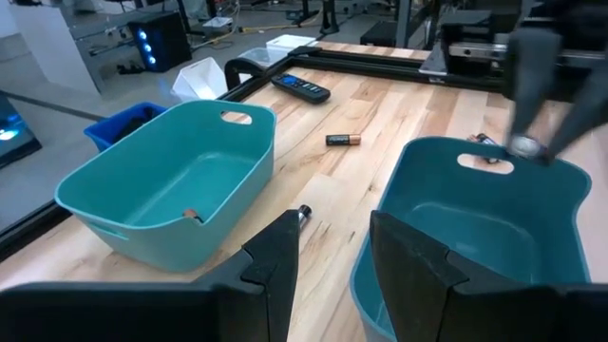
- The black-and-copper battery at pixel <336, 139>: which way does the teal bin at pixel <191, 162> have to move to get there, right or left?
- right
- Does a forward move of 0.5 m leave the gripper's fingertips short of the teal bin at pixel <191, 162>?
- no
